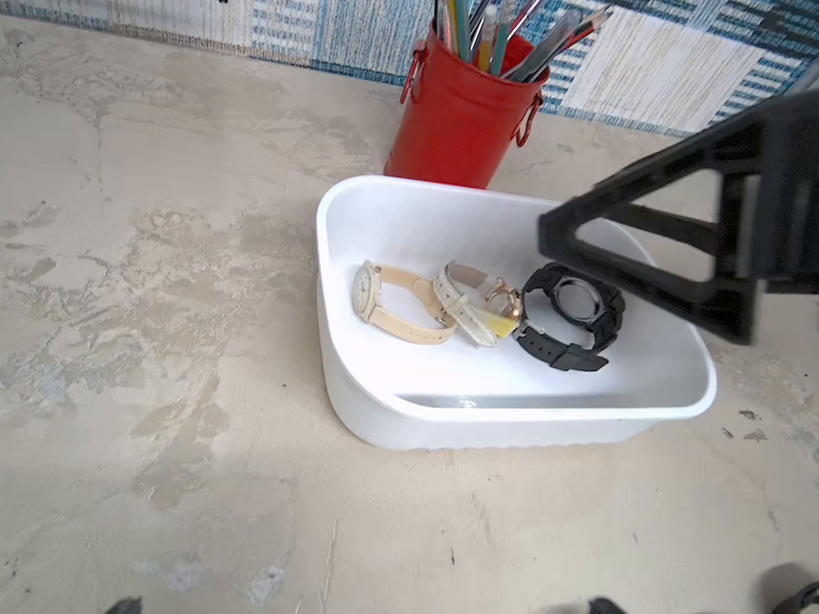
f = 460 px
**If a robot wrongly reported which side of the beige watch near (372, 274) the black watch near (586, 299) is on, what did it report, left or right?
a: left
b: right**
a: left

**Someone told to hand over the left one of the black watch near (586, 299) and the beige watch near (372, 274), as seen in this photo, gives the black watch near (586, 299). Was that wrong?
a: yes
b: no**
a: yes

